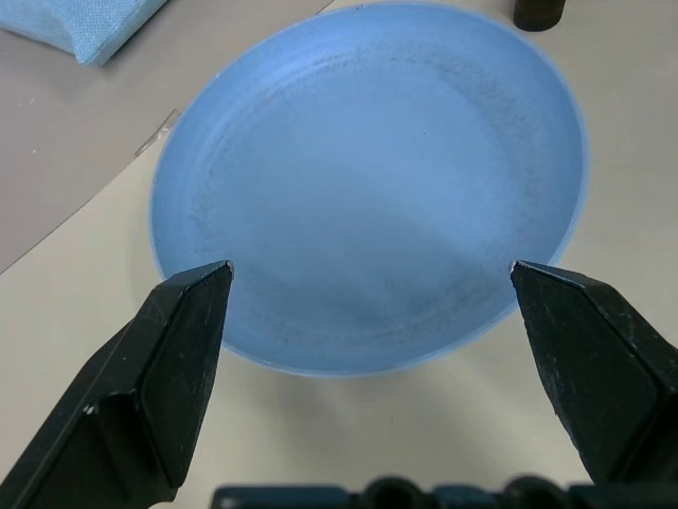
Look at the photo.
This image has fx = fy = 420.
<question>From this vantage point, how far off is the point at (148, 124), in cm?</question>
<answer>Approximately 29.4 cm.</answer>
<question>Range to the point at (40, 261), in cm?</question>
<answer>Close to 26.7 cm.</answer>
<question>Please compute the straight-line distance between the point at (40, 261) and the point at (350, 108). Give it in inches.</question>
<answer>Roughly 8.7 in in a straight line.</answer>
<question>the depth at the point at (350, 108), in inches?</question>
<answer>Close to 9.3 in.</answer>
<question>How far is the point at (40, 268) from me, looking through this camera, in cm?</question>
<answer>The depth is 26.4 cm.</answer>
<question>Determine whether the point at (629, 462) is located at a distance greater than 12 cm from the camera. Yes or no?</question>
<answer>No</answer>
